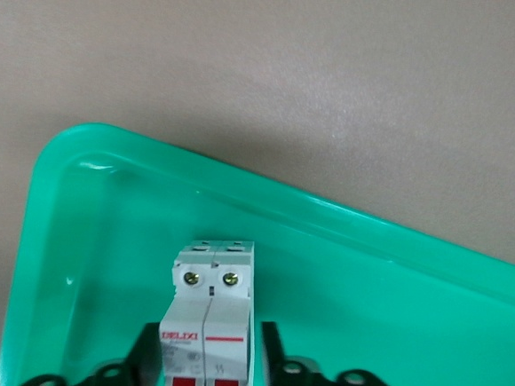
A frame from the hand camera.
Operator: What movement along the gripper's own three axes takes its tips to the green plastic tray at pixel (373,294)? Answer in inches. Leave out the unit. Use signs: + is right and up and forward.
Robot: [+3.6, +0.4, +1.2]
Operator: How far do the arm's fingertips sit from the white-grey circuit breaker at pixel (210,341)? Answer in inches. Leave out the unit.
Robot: 1.1
